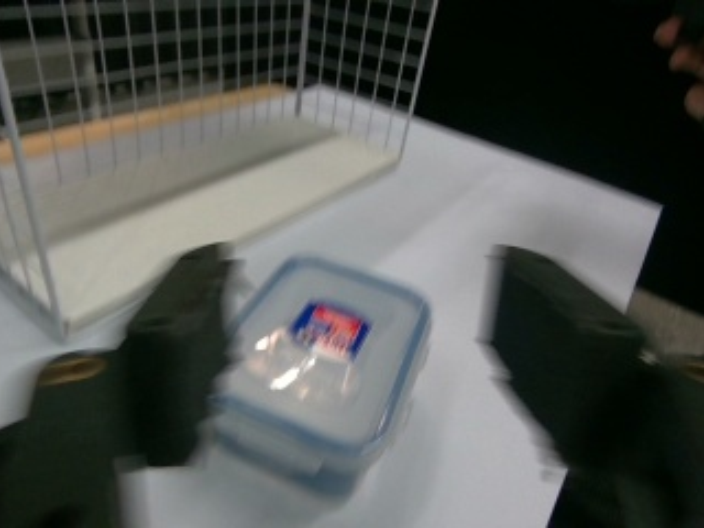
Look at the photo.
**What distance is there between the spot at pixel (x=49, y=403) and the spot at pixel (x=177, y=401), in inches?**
Approximately 0.7 inches

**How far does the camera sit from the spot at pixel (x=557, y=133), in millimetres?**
Approximately 871 millimetres

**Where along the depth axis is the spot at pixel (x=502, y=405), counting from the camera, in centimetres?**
Approximately 28.9 centimetres

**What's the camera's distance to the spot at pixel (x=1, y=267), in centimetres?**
Approximately 29.2 centimetres

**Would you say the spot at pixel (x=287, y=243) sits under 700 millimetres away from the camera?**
Yes

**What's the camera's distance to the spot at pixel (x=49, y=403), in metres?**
Approximately 0.059 metres

